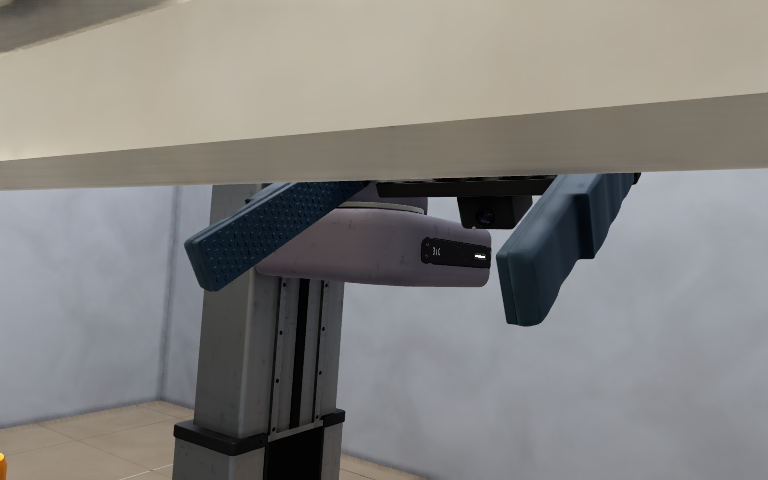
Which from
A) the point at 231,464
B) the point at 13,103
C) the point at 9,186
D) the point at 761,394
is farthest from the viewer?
the point at 761,394

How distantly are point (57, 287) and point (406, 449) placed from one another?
2.096 m

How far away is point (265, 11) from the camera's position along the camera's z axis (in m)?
0.201

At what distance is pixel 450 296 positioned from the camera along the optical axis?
2.694 meters

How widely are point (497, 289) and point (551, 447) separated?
68.7cm

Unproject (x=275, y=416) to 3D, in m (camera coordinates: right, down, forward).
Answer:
(-0.136, 0.220, 0.725)

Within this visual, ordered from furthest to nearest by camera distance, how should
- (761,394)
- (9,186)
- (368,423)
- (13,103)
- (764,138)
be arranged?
(368,423) → (761,394) → (9,186) → (13,103) → (764,138)

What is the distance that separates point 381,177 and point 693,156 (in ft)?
0.297

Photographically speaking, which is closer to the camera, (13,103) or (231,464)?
(13,103)

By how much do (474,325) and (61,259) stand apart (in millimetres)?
2296

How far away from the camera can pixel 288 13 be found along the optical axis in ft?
0.640

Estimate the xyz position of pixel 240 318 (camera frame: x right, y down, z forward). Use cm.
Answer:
(-17.2, 9.4, 69.6)

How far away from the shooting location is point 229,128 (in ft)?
0.679

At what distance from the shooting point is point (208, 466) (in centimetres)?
68.8

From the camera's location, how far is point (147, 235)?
12.017 feet

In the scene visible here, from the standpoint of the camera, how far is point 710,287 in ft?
6.967

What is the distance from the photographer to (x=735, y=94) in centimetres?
12.2

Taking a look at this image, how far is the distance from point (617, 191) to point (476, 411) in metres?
2.504

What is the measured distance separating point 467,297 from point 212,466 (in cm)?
204.8

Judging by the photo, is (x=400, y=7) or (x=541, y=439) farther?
(x=541, y=439)

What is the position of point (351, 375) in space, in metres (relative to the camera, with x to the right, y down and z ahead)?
(-0.166, 0.693, 2.967)

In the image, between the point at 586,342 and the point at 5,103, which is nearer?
the point at 5,103

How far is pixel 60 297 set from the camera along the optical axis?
3221mm
